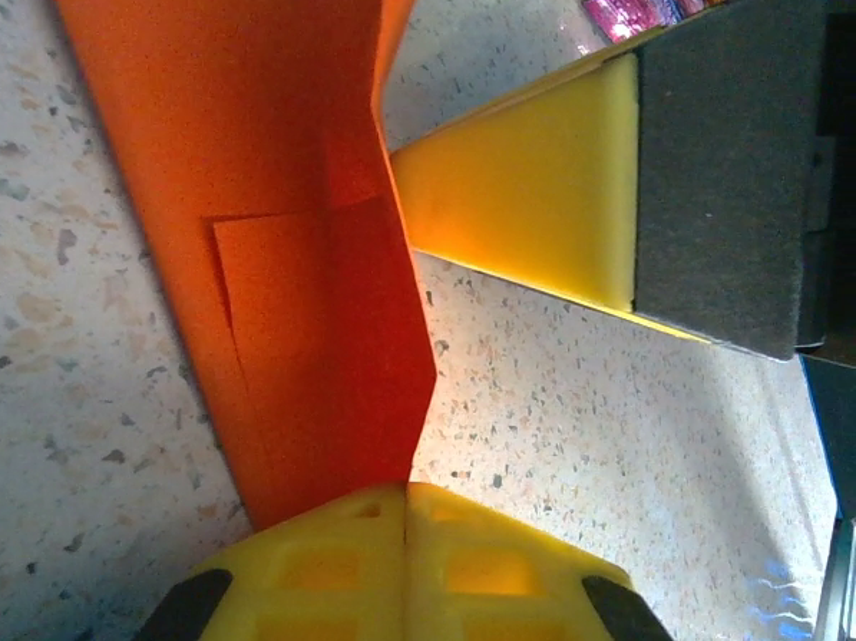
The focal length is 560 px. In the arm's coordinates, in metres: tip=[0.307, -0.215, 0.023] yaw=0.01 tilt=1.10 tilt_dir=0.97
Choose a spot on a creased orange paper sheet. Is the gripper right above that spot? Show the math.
Creased orange paper sheet: at (235, 81)
Where the gripper would land: (349, 514)
Error right in the picture ≈ -0.038 m
Error up in the picture ≈ 0.065 m
Picture right, in the arm's axes = (cos(yaw), sin(yaw)) = (cos(0.01), sin(0.01)) = (1.000, 0.010)
Picture up, in the arm's axes = (-sin(yaw), cos(yaw)) = (-0.010, 1.000)
Move = error right × picture right + error up × picture up = -0.038 × (1.000, 0.010) + 0.065 × (-0.010, 1.000) = (-0.039, 0.065) m
Goal = tip + move = (0.307, -0.215) + (-0.039, 0.065) = (0.268, -0.150) m
Distance to move = √((-0.039)² + 0.065²) = 0.076 m
Lined up (within 0.02 m)? 0.076 ≥ 0.02, so no
